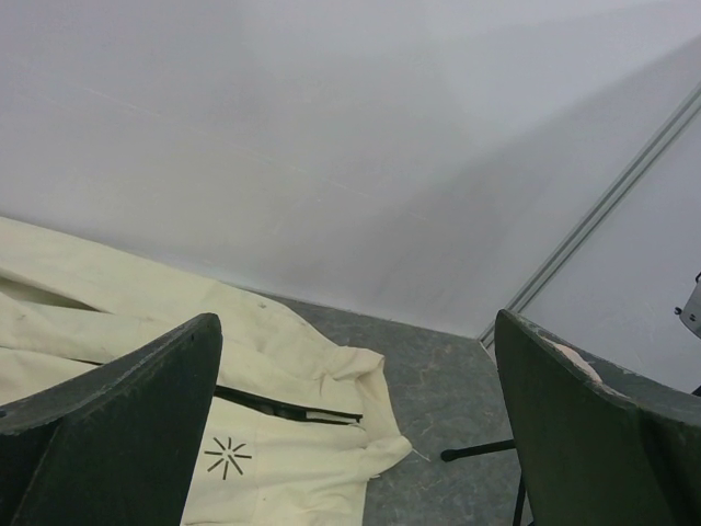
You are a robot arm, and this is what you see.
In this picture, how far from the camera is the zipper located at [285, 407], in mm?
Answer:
about 652 mm
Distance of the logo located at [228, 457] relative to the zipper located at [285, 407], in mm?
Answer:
about 123 mm
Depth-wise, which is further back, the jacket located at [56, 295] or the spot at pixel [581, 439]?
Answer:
the jacket located at [56, 295]
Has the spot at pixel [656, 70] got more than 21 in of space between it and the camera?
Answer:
yes
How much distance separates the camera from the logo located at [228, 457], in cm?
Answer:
about 54.2 cm
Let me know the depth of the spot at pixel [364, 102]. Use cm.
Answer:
about 73.4 cm
